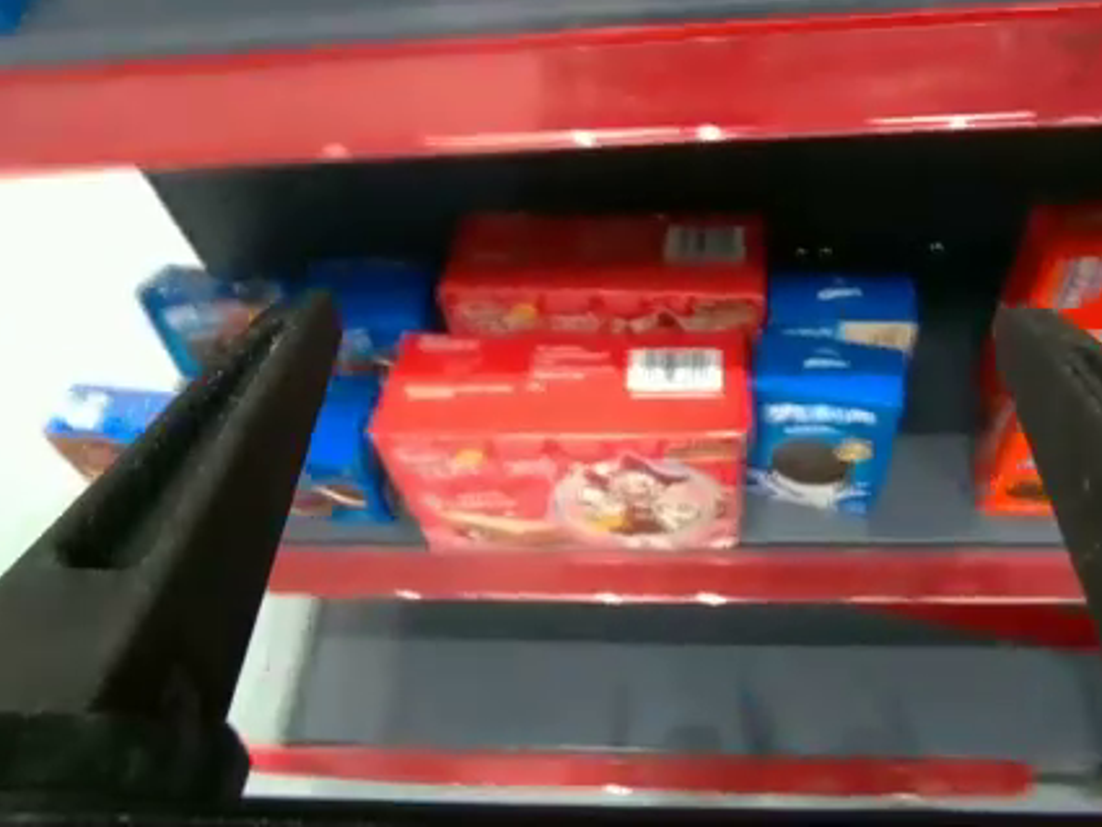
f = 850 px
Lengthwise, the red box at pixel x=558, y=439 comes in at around 239 millimeters.
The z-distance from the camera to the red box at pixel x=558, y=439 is 532 millimeters.
